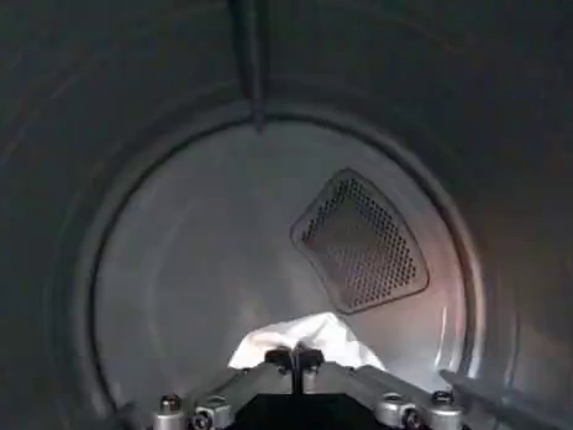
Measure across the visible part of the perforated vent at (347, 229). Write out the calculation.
True size ≈ 21.8 cm
Endpoints: (322, 190), (393, 299)
Apparent size = √((393 - 322)² + (299 - 190)²) = 130 px
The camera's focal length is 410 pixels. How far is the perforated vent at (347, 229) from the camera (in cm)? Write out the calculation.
Distance = focal length × true size / apparent size = 410 × 21.8 / 130 = 68.8 cm
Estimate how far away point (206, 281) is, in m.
0.71
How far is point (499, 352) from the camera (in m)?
0.58
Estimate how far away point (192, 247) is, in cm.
71.0
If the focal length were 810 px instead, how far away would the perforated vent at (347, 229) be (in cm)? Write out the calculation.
Distance = focal length × true size / apparent size = 810 × 21.8 / 130 = 135.8 cm
